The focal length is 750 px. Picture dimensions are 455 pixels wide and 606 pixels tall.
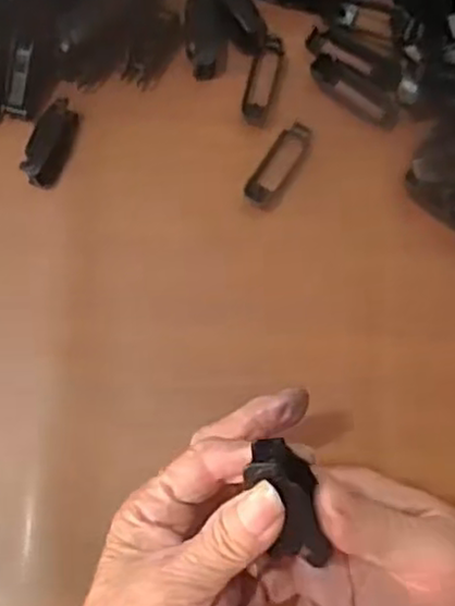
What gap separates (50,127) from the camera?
0.42 metres

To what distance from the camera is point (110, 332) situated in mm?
408

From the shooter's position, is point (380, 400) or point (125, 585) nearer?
point (125, 585)

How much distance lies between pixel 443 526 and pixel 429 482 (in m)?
0.12

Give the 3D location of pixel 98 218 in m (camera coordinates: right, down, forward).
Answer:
(-0.074, -0.048, 0.429)

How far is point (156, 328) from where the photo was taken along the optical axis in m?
0.41

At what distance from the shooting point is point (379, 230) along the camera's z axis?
0.44 metres

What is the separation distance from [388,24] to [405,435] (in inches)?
9.52

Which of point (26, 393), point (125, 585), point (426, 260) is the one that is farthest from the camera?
point (426, 260)

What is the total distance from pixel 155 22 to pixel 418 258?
20.4 centimetres

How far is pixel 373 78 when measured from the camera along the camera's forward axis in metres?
0.46

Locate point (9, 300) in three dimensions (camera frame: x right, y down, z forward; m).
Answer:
(-0.121, -0.001, 0.410)

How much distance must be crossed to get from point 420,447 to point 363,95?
206mm

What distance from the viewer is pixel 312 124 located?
0.45 m

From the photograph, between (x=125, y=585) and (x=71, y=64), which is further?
(x=71, y=64)

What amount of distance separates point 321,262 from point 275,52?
13.0 cm

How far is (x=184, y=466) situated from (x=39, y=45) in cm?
26.7

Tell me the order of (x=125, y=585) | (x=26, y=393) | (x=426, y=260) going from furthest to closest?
(x=426, y=260) > (x=26, y=393) > (x=125, y=585)

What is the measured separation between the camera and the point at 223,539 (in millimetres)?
262

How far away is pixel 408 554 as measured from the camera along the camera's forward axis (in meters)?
0.28

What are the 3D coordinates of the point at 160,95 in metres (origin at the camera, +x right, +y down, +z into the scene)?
(-0.040, -0.121, 0.451)

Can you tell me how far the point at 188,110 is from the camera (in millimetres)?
451
